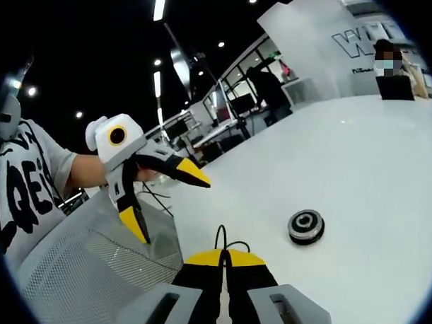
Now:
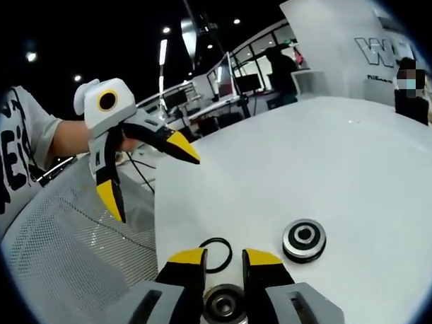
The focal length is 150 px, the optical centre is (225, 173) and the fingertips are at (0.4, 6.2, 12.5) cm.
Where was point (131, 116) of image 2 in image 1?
[142, 147]
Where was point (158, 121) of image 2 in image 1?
[167, 150]
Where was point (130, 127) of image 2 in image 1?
[142, 158]
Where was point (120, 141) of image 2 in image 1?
[136, 171]
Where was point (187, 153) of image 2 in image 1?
[197, 179]
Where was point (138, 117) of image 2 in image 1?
[149, 147]
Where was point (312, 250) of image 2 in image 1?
[313, 230]
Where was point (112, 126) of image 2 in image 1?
[126, 159]
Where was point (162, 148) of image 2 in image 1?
[174, 175]
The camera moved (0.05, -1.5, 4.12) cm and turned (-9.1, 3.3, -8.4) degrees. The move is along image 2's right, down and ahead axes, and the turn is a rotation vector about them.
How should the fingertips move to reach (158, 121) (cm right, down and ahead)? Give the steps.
Match in image 1: (167, 150)
Lens distortion: too large to triangulate
Estimated depth ~ 18.0 cm
Right of the camera ~ -9.1 cm
Down from the camera ~ -7.1 cm
From the fingertips = (right, down, depth) - fingertips = (-9.1, -7.1, 18.0) - (0.4, 6.2, 12.5) = (-9.5, -13.3, 5.5) cm
Is that point where the fingertips would close? no
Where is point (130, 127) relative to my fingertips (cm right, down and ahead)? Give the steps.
Match in image 1: (142, 158)
Lens distortion: too large to triangulate
Estimated depth ~ 17.0 cm
Right of the camera ~ -13.0 cm
Down from the camera ~ -6.4 cm
From the fingertips = (right, down, depth) - fingertips = (-13.0, -6.4, 17.0) - (0.4, 6.2, 12.5) = (-13.4, -12.6, 4.5) cm
Is that point where the fingertips would close? no
